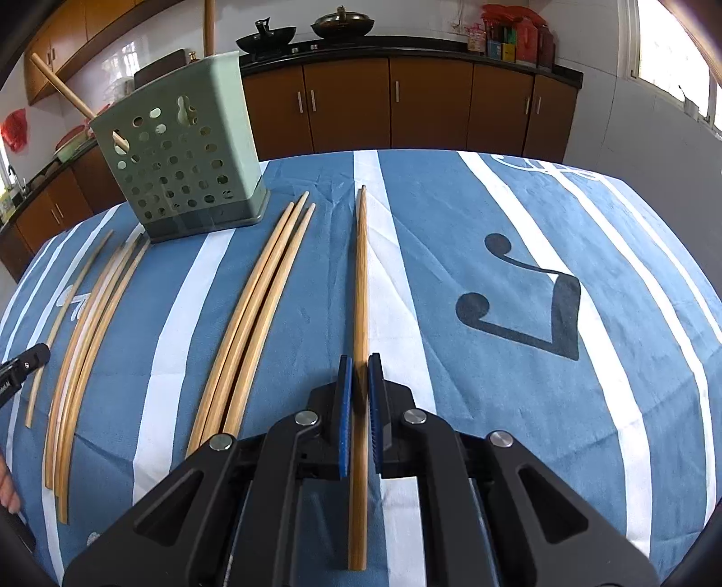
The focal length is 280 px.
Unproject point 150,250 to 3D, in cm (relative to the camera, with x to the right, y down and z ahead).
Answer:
(-20.7, -4.2, 21.4)

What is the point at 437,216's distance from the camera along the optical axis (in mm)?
216

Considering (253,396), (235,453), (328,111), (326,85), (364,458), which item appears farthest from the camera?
(328,111)

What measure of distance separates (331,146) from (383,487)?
1395 millimetres

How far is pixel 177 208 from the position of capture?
198mm

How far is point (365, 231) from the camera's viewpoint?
0.655 ft

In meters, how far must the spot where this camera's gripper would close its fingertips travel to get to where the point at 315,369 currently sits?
0.02

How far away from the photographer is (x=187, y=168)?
0.565 feet

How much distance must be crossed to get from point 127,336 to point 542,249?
0.33m

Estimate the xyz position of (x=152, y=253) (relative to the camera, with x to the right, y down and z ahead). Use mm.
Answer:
(-198, -38, 210)

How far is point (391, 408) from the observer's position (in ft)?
0.28

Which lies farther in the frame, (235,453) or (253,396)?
(253,396)

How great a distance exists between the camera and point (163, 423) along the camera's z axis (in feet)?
0.37

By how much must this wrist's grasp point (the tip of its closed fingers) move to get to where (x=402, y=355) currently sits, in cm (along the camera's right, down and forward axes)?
(2.0, -0.5, 0.8)

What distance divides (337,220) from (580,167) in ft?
5.99

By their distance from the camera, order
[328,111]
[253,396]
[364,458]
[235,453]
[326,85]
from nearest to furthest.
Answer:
[235,453], [364,458], [253,396], [326,85], [328,111]

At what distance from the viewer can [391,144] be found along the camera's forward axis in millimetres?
1255

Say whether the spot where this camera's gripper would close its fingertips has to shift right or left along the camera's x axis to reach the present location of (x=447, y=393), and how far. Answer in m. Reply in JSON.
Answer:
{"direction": "right", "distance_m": 0.040}

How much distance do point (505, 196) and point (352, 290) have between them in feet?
0.63

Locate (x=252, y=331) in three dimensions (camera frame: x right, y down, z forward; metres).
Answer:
(-0.062, 0.022, 0.150)

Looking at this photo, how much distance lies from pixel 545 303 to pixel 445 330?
75 millimetres

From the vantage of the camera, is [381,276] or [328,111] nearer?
[381,276]

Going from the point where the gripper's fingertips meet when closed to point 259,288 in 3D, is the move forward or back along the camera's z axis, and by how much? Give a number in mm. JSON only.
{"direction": "forward", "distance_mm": 36}

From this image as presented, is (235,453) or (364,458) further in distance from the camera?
(364,458)

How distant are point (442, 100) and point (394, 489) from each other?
146.6 centimetres

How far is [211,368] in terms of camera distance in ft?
0.43

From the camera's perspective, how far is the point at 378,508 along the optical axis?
0.09 metres
